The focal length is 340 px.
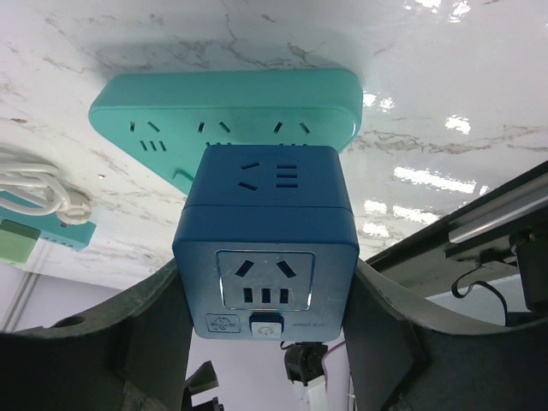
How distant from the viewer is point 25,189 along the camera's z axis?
0.335 m

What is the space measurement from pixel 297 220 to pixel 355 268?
2.5 cm

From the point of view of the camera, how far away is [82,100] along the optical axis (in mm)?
223

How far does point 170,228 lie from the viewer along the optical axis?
0.430 metres

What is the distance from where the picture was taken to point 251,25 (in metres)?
0.156

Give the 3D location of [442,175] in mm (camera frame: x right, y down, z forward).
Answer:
(123, -22, 241)

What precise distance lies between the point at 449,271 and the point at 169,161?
0.360m

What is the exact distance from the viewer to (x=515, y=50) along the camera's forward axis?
148 millimetres

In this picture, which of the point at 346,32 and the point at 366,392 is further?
the point at 346,32

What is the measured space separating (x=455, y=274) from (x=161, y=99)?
1.313 feet

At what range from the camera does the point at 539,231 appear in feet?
0.854

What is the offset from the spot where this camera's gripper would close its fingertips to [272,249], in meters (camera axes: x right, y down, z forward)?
(0.002, -0.007, -0.045)

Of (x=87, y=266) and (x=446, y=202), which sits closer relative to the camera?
(x=446, y=202)

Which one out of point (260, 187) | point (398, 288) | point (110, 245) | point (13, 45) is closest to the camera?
point (398, 288)

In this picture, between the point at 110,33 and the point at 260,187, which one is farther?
the point at 110,33

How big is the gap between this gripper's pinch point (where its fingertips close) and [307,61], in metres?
0.098

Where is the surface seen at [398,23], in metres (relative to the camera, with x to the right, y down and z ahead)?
(0.055, -0.080, 0.144)

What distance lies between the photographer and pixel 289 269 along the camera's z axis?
109 mm

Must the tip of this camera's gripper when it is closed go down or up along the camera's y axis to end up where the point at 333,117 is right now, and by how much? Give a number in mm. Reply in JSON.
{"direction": "up", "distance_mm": 63}

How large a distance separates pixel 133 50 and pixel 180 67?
2.6cm

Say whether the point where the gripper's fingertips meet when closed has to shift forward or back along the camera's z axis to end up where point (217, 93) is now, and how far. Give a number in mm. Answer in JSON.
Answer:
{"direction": "forward", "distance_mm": 23}

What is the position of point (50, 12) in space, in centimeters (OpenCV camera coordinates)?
(-11.1, -9.7, 16.5)

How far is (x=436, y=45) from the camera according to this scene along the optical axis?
0.151 m

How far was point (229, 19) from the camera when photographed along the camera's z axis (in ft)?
0.507

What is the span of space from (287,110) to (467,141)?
12.1 centimetres

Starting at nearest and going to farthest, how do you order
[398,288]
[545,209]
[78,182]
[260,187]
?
1. [398,288]
2. [260,187]
3. [545,209]
4. [78,182]

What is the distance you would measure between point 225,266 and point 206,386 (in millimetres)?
563
